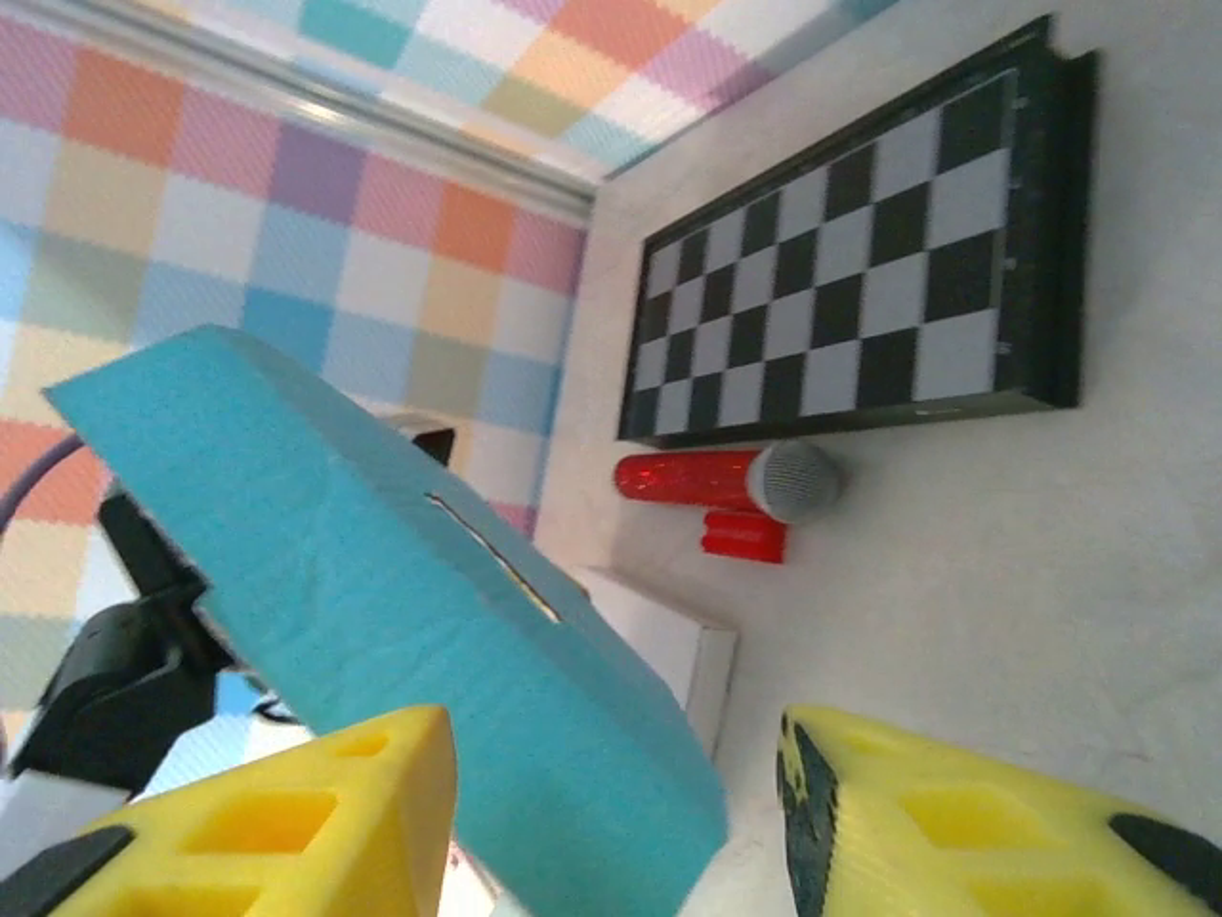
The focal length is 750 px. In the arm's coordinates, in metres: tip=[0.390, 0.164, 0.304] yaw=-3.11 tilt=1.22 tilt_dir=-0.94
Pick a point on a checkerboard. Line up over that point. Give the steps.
Checkerboard: pixel (860, 287)
Where the gripper would land: right of the image
Gap right in the image ≈ -0.126 m
Gap up in the image ≈ 0.256 m
Image right, in the arm's axes = (cos(yaw), sin(yaw)) = (cos(-3.11), sin(-3.11)) = (-1.000, -0.032)
Image up, in the arm's axes = (-sin(yaw), cos(yaw)) = (0.032, -1.000)
Move = gap right * image right + gap up * image up = -0.126 * (-1.000, -0.032) + 0.256 * (0.032, -1.000) = (0.134, -0.252) m
Goal = tip + move = (0.390, 0.164) + (0.134, -0.252) = (0.524, -0.088) m
Length of the move = sqrt(0.134^2 + (-0.252)^2) = 0.285 m
Already lined up (within 0.02 m)? 0.285 >= 0.02, so no
